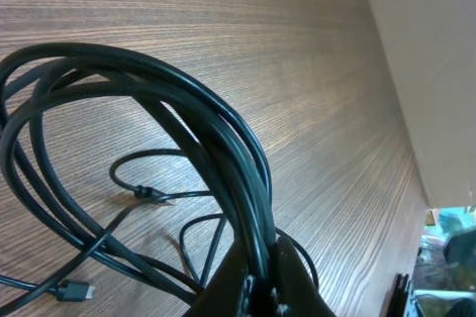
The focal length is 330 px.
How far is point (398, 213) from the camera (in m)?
0.685
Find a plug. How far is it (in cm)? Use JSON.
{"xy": [75, 291], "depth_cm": 18.0}
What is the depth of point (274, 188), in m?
0.358
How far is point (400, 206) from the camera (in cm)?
70.1
